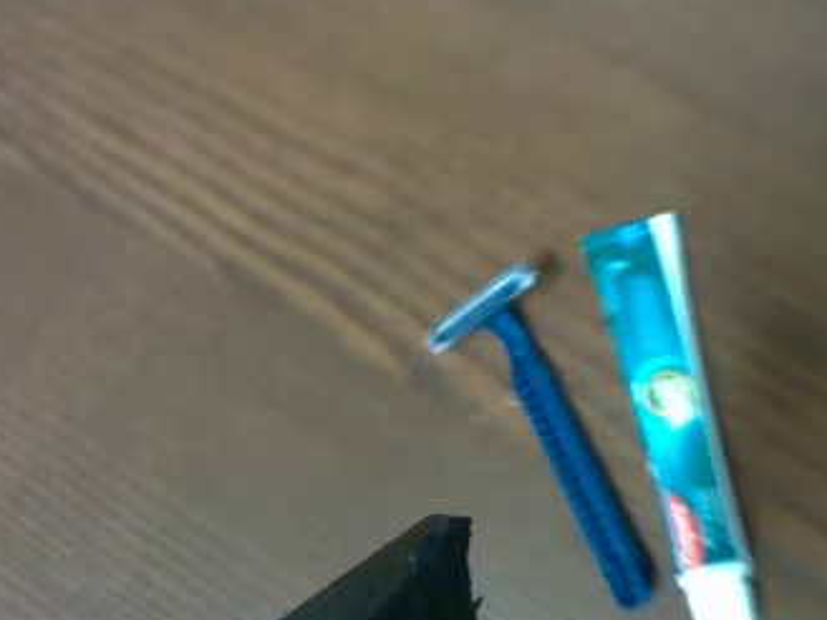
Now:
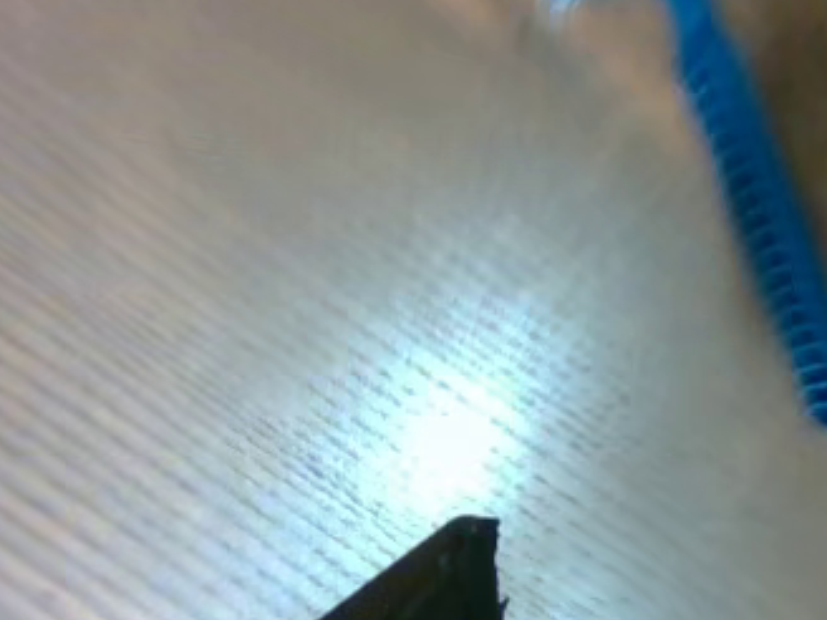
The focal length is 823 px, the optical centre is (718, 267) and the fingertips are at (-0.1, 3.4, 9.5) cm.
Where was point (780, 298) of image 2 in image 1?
[584, 518]
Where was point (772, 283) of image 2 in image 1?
[579, 509]
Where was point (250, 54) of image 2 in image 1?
[235, 406]
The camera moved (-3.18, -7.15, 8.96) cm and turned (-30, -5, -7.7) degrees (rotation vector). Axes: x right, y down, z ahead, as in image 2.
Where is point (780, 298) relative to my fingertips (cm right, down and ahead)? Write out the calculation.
In image 1: (584, 518)
Lens distortion: small
Without the rotation = (584, 518) rotated by (30, 5, 7.7) degrees = (657, 62)
Disparity in y = 62 - 298 = -236 px
Pixels from centre = 62 - 267 = -205 px
Depth = (focal length * move down - pixels from centre * move ahead) / disparity = (823 * (-7.15) - (-205) * 8.96) / (-236) = (-5884.45 - (-1836.8)) / (-236) = -4047.65 / (-236) = 17.2 cm
Right of the camera = (x - centre x) * depth / focal length = (780 - 718) * 17.2 / 823 = 1.3 cm
Down from the camera = (y - centre y) * depth / focal length = (298 - 267) * 17.2 / 823 = 0.6 cm
From the fingertips = (right, down, depth) - fingertips = (1.3, 0.6, 17.2) - (-0.1, 3.4, 9.5) = (1.4, -2.8, 7.7) cm
Between the fingers? no
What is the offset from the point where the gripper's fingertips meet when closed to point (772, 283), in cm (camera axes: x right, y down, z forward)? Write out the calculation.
In image 1: (579, 509)
Lens distortion: small
Without the rotation = (579, 509) rotated by (30, 5, 7.7) degrees = (653, 53)
Disparity in y = 53 - 283 = -230 px
Pixels from centre = 53 - 267 = -214 px
Depth = (focal length * move down - pixels from centre * move ahead) / disparity = (823 * (-7.15) - (-214) * 8.96) / (-230) = (-5884.45 - (-1917.44)) / (-230) = -3967.01 / (-230) = 17.2 cm
Right of the camera = (x - centre x) * depth / focal length = (772 - 718) * 17.2 / 823 = 1.1 cm
Down from the camera = (y - centre y) * depth / focal length = (283 - 267) * 17.2 / 823 = 0.3 cm
From the fingertips = (right, down, depth) - fingertips = (1.1, 0.3, 17.2) - (-0.1, 3.4, 9.5) = (1.2, -3.1, 7.7) cm
Between the fingers? no
